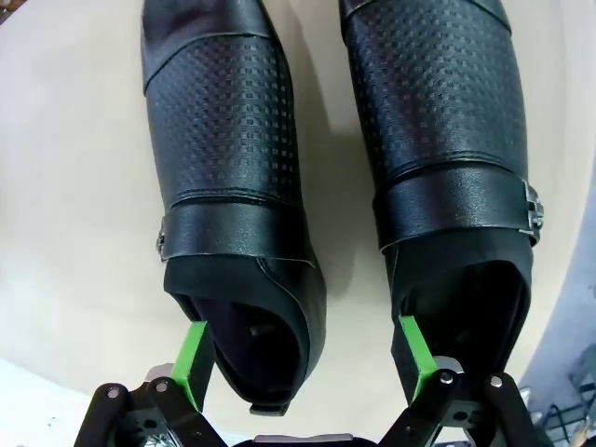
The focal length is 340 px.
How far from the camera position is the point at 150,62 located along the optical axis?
151 millimetres

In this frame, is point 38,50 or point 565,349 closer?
point 38,50

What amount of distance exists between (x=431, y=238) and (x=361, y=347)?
0.197m

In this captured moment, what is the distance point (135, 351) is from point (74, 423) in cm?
68.3

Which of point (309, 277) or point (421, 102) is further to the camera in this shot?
point (309, 277)

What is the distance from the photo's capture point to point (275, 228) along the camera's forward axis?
0.147 m

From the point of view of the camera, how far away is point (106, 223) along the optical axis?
0.856 feet

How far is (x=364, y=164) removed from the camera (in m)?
0.196

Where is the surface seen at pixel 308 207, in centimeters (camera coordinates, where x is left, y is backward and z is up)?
(-0.8, -21.8, 1.5)

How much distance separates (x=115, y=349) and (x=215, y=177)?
0.361 meters

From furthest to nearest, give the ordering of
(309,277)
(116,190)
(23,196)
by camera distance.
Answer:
(23,196), (116,190), (309,277)

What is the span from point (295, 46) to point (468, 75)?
9.5 cm

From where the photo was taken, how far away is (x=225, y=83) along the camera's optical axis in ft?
0.450

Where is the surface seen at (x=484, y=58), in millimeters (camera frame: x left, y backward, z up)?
(-78, -112, 71)

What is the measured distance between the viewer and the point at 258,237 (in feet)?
0.466

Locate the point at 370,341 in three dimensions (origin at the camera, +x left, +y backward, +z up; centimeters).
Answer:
(-6.4, -27.8, -9.6)

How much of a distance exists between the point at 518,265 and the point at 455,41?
93 mm

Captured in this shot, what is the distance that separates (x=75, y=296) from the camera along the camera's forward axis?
0.334 meters

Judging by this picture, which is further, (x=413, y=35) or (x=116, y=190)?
(x=116, y=190)

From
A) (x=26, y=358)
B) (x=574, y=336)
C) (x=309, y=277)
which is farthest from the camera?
(x=574, y=336)

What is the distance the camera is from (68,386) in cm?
53.4

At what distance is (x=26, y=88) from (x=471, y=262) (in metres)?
0.330

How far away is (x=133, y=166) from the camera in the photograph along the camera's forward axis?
0.225 metres
